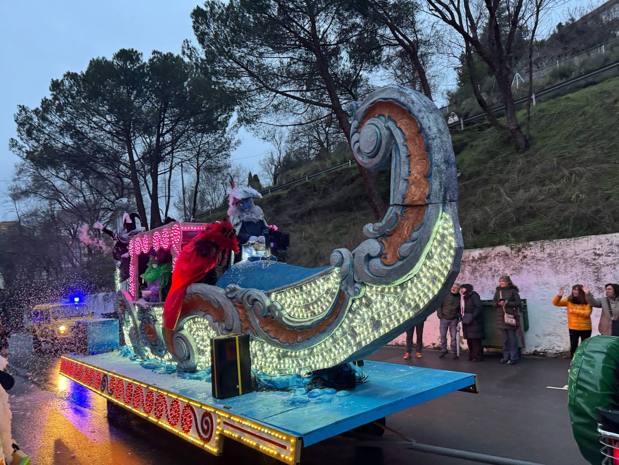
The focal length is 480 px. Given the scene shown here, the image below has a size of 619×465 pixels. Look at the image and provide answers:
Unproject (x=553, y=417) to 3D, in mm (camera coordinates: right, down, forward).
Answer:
(2653, 2005, 5180)

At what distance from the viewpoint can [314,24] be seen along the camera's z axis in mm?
14031

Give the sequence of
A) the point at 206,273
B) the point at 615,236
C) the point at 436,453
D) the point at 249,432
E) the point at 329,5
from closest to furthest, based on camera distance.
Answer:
the point at 249,432 → the point at 436,453 → the point at 206,273 → the point at 615,236 → the point at 329,5

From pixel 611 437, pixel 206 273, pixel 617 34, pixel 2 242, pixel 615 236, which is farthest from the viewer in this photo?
pixel 2 242

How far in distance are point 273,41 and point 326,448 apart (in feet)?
40.5

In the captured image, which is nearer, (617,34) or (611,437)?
(611,437)

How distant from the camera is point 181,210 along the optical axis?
40.7 meters

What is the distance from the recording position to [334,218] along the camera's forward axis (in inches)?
772

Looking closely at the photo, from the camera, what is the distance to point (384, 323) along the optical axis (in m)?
3.34

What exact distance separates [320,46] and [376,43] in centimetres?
188

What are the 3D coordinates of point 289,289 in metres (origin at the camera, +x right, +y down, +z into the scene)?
(-0.17, 0.48, 4.02)

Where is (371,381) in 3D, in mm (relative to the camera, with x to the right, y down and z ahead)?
(531, 1276, 4094)

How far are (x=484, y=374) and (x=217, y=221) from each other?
4.95 metres

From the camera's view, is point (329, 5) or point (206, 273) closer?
point (206, 273)

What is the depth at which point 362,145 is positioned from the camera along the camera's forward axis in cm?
350

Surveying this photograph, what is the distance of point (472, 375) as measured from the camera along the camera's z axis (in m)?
4.09

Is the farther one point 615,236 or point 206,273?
point 615,236

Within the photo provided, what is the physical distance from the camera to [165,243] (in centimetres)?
618

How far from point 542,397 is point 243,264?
4.11m

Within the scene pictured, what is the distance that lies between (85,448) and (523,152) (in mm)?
13419

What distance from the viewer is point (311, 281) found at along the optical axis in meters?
3.82

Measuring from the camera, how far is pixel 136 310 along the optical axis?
21.2 ft

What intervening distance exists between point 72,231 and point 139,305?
22736 millimetres
